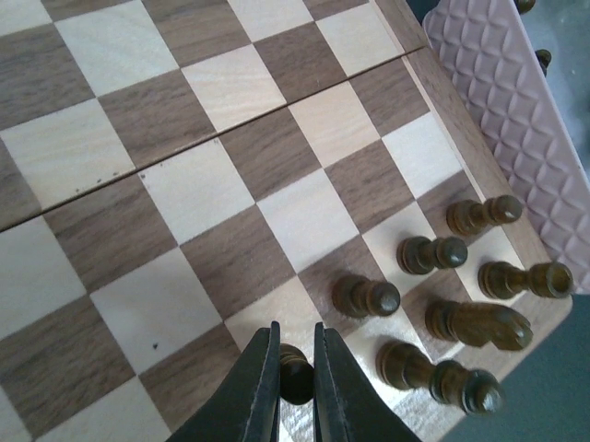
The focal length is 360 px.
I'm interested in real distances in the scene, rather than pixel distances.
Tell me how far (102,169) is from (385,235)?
0.105 m

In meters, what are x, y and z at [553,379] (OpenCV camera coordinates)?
(0.136, 0.083, 0.189)

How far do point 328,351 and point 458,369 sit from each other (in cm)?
5.0

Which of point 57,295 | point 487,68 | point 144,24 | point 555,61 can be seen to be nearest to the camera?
point 57,295

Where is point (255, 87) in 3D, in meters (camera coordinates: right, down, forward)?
(-0.016, -0.052, 0.138)

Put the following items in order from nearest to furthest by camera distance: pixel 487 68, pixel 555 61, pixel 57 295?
pixel 57 295 → pixel 487 68 → pixel 555 61

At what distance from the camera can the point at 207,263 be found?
12.3cm

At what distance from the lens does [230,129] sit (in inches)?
5.26

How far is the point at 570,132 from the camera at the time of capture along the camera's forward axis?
0.221 meters

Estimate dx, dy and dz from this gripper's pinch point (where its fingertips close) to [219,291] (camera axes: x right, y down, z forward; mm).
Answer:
(-27, -10, 27)

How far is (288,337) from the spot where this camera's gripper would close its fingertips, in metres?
0.033

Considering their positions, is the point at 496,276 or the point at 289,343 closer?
the point at 289,343

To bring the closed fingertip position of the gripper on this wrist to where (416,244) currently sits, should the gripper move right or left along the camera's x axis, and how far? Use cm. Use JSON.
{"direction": "right", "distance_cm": 4.5}

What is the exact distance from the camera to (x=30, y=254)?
4.25 inches

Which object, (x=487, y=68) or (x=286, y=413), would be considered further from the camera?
(x=487, y=68)

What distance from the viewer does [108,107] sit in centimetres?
12.1

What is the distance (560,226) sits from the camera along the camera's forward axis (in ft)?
0.540

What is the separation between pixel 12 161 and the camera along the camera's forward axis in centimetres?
11.1

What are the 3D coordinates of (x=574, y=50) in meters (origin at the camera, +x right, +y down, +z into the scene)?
(0.182, -0.114, 0.234)

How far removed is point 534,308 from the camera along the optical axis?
0.162 metres

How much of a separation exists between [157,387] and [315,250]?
0.070 metres

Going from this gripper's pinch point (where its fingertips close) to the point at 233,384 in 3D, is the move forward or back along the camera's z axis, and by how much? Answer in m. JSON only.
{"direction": "back", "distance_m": 0.033}

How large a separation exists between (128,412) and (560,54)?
0.300m

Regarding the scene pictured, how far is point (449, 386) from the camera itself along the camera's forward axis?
0.102 metres

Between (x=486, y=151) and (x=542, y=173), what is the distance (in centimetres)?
2.7

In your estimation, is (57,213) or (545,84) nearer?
(57,213)

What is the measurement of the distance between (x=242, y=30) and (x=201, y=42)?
0.018m
